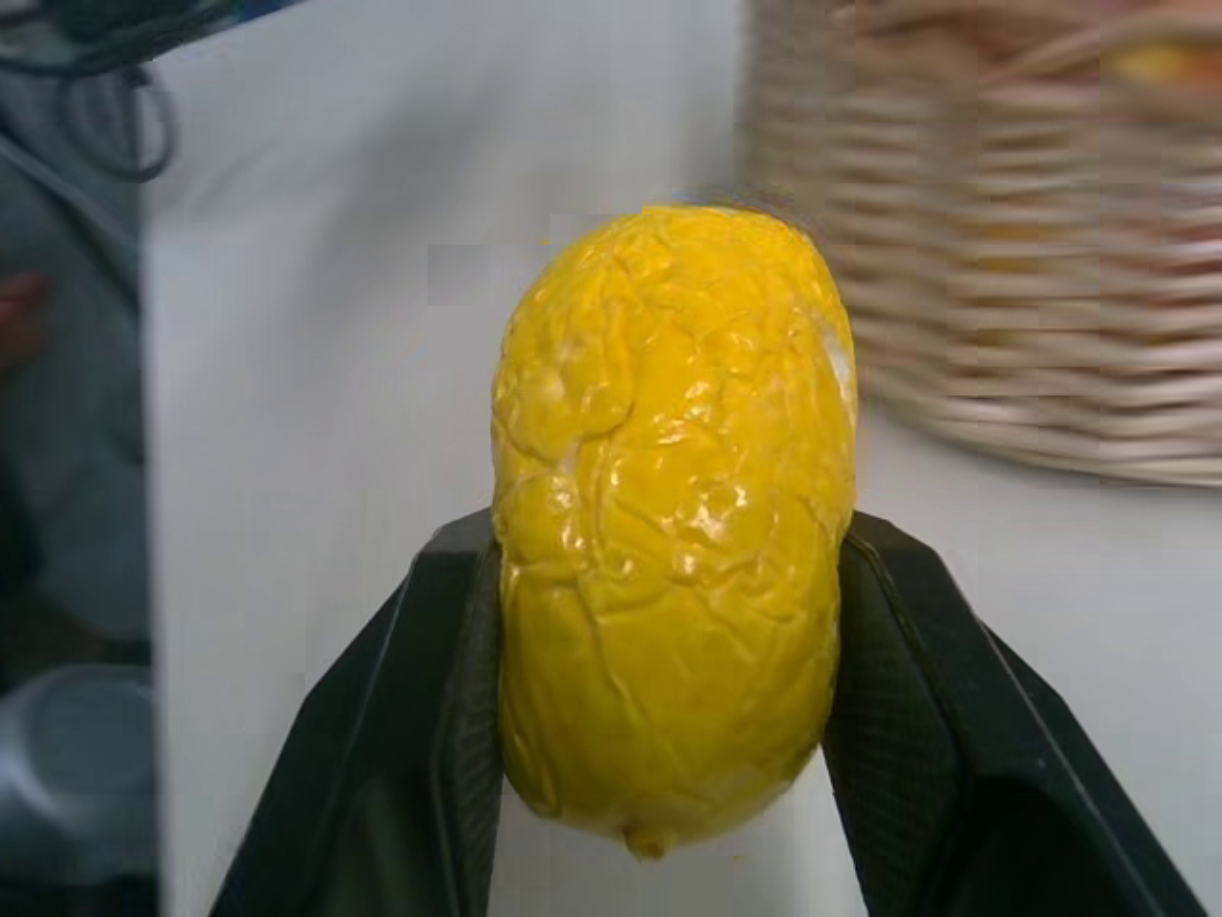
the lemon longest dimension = 6.6 cm
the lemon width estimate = 3.5 cm
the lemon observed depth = 6.5 cm
